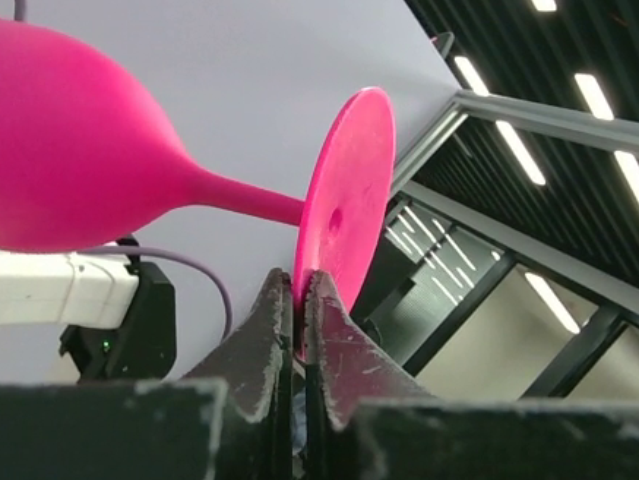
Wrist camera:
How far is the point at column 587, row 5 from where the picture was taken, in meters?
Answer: 2.281m.
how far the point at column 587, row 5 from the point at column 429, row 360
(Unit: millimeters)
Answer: 3295mm.
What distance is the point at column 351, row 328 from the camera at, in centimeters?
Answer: 10.4cm.
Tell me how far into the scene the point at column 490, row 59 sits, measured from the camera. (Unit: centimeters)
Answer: 318.1cm.
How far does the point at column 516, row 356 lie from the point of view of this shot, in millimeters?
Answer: 4467mm.
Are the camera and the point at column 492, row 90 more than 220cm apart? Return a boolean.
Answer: True
